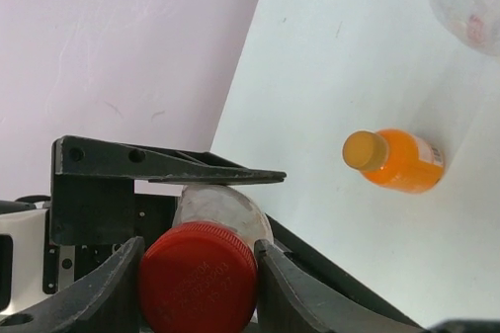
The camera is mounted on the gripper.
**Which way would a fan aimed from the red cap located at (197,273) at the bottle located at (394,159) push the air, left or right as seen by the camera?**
right

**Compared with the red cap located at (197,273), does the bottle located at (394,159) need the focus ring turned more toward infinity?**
yes

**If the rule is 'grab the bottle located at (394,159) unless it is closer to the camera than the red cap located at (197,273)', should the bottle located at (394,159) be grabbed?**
yes

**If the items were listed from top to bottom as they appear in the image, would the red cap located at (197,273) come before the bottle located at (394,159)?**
no

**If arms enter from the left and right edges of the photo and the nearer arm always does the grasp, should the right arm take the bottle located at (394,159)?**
yes

